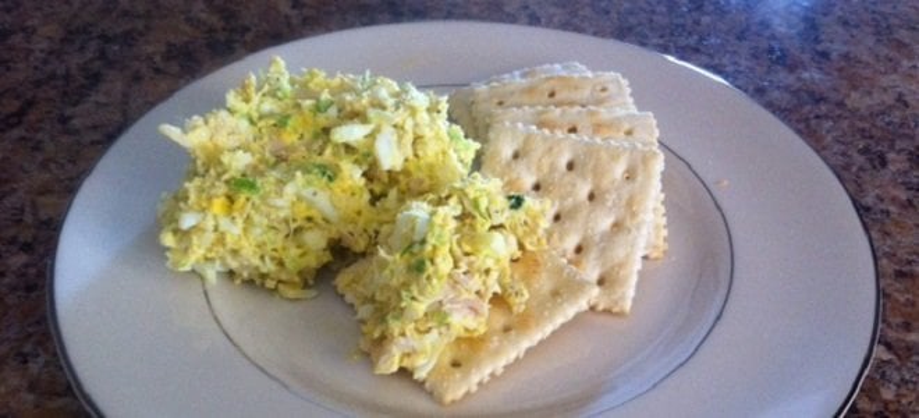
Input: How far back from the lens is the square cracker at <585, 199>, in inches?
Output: 17.0
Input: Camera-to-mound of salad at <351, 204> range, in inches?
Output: 16.4
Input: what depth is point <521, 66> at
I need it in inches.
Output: 19.4
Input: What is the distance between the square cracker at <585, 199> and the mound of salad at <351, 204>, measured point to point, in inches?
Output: 2.7
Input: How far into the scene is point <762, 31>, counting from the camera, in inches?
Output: 21.7
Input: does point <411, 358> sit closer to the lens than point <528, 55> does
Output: yes
